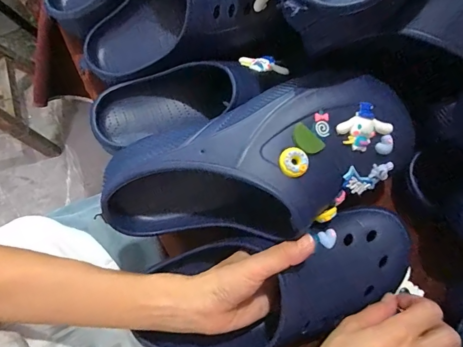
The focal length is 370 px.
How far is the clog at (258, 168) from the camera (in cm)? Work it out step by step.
Endpoints: (114, 227), (409, 112)
Actual span ~ 29.3 cm
Apparent span = sqrt((409 - 114)**2 + (227 - 112)**2) = 317 px
Distance = focal length * actual span / apparent span = 370 * 29.3 / 317 = 34.2 cm
